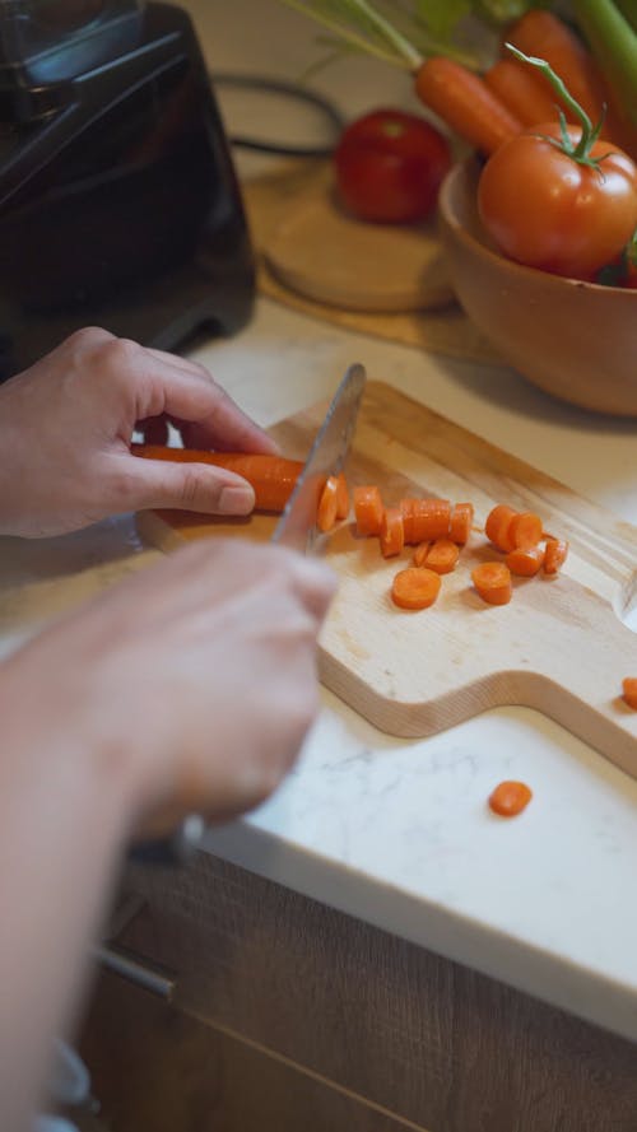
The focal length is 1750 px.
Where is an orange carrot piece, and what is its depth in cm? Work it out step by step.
Pixel: (242, 464)
Edge pixels: (131, 445), (294, 484)
Span in the image = √((294 - 131)² + (484 - 445)²) = 168 px
Physical span ≈ 8.9 cm
Depth = focal length · physical span / span in the image = 1750 · 8.9 / 168 = 92.7 cm
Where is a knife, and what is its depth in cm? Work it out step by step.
Pixel: (286, 535)
Edge pixels: (163, 863), (362, 367)
Span in the image = √((362 - 163)² + (863 - 367)²) = 534 px
Physical span ≈ 27.2 cm
Depth = focal length · physical span / span in the image = 1750 · 27.2 / 534 = 89.1 cm
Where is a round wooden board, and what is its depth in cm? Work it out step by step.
Pixel: (357, 259)
Edge pixels: (270, 234), (450, 284)
Span in the image = √((450 - 270)² + (284 - 234)²) = 187 px
Physical span ≈ 12.3 cm
Depth = focal length · physical span / span in the image = 1750 · 12.3 / 187 = 115.1 cm
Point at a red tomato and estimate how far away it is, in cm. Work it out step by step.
Pixel: (391, 167)
Edge pixels: (372, 219), (409, 113)
Span in the image = √((409 - 372)² + (219 - 113)²) = 112 px
Physical span ≈ 7.6 cm
Depth = focal length · physical span / span in the image = 1750 · 7.6 / 112 = 118.8 cm
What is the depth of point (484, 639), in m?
0.870
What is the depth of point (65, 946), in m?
0.680
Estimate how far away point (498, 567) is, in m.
0.899
